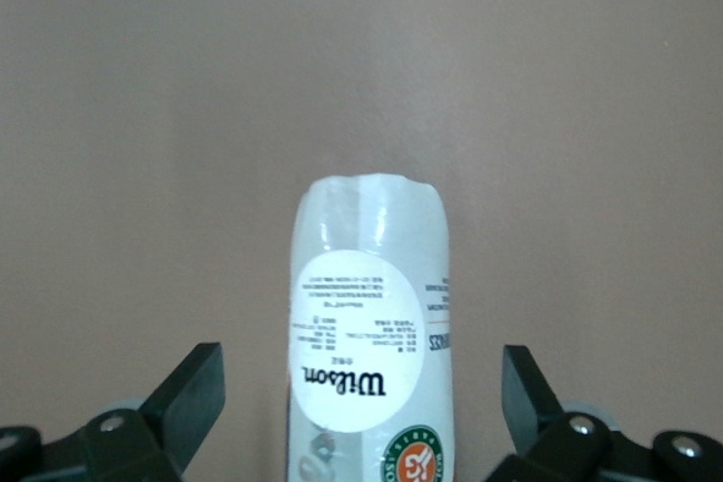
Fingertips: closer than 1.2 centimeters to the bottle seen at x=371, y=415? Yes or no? No.
